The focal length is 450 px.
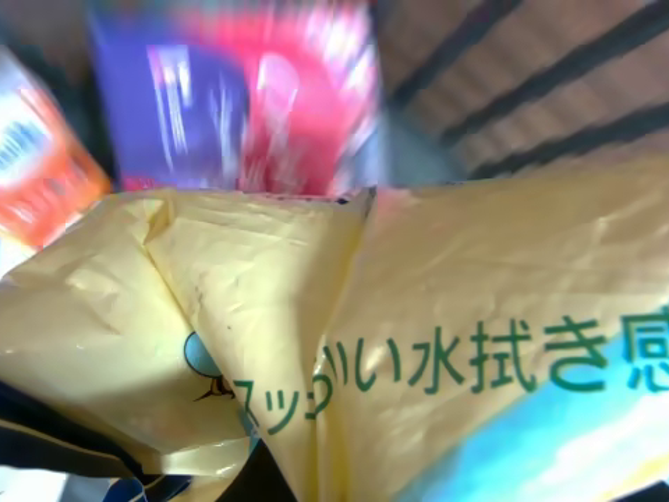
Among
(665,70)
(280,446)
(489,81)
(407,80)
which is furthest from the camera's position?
(407,80)

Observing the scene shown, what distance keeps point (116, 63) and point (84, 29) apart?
38mm

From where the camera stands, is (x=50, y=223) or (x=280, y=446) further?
(x=50, y=223)

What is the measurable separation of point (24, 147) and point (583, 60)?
0.21m

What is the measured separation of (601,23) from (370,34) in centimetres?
9.9

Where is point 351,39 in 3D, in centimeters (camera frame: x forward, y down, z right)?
(20.4, -9.5, 0.8)

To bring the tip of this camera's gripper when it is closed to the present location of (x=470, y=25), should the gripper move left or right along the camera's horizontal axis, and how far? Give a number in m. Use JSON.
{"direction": "right", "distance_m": 0.058}

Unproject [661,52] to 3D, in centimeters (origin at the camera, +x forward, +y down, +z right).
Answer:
(14.0, -6.2, 10.3)

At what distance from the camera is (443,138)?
0.870 feet

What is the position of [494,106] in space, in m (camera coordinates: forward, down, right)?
(0.219, -0.070, 0.078)

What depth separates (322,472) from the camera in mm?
66

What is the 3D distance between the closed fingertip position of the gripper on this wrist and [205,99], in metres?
0.15

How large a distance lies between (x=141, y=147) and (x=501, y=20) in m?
0.15

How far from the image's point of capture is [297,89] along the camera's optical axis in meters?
0.20

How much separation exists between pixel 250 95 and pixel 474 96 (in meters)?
0.11

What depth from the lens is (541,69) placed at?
0.18 meters

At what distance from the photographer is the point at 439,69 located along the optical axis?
0.23 meters

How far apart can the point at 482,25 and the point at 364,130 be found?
65 mm

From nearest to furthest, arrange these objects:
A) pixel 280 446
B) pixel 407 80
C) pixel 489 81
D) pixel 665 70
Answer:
1. pixel 280 446
2. pixel 665 70
3. pixel 489 81
4. pixel 407 80

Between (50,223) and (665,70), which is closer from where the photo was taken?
(665,70)

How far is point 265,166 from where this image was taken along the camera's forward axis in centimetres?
20.1

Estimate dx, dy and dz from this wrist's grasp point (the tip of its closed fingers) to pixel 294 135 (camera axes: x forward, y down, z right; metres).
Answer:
(0.107, -0.085, -0.017)

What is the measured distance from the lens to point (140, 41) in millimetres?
187

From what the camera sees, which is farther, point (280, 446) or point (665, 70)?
point (665, 70)

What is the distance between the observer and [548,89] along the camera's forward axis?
0.19 meters

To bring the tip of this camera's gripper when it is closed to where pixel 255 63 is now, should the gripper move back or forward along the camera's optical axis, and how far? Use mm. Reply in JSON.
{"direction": "forward", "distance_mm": 99}

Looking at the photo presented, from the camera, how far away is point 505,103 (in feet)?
0.69
